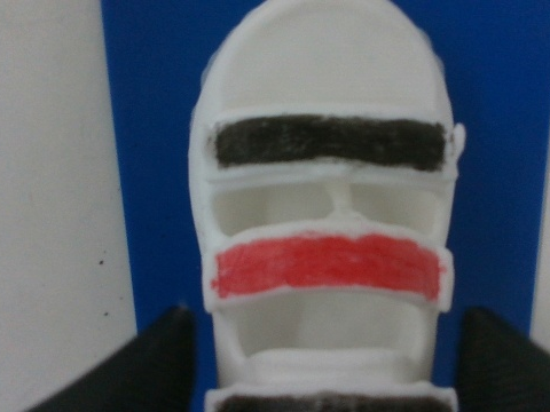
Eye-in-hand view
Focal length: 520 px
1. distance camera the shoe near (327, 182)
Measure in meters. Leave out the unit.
0.090
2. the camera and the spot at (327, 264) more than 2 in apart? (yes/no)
yes
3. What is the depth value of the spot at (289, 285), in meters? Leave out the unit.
0.086
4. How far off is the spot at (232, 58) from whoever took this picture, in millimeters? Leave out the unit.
94
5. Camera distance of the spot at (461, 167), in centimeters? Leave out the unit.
12.6
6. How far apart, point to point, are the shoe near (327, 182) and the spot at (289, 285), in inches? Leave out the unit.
0.7
